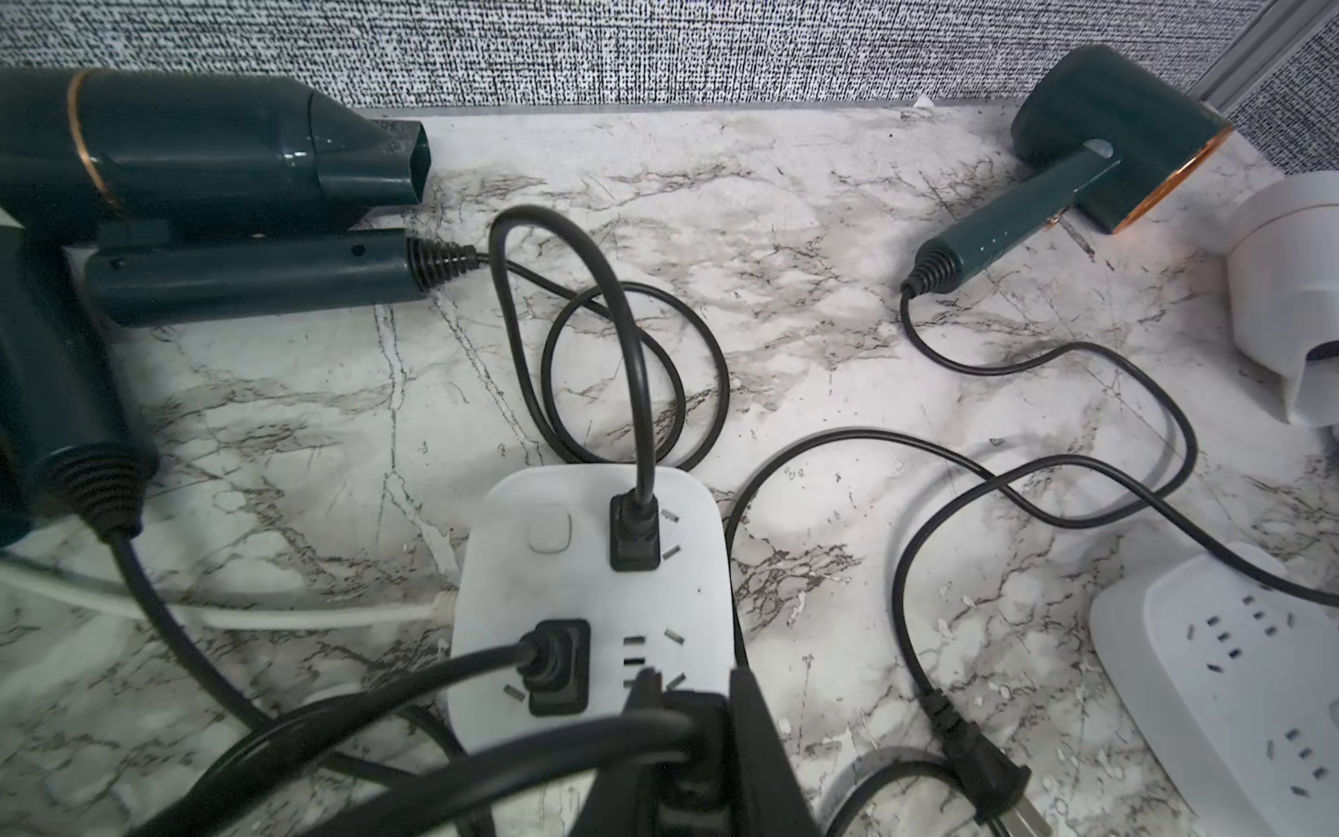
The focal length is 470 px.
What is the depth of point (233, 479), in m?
0.191
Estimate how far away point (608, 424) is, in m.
0.224
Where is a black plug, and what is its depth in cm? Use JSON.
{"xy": [634, 518], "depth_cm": 14.5}
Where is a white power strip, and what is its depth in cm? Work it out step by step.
Location: (537, 573)
Edges: (455, 616), (729, 575)
Size in the image = sqrt((729 - 455)^2 + (616 - 575)^2) = 277 px
Physical size ≈ 9.2 cm
Distance from the camera = focal length * physical size / size in the image = 470 * 9.2 / 277 = 15.6 cm
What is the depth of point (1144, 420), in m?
0.275
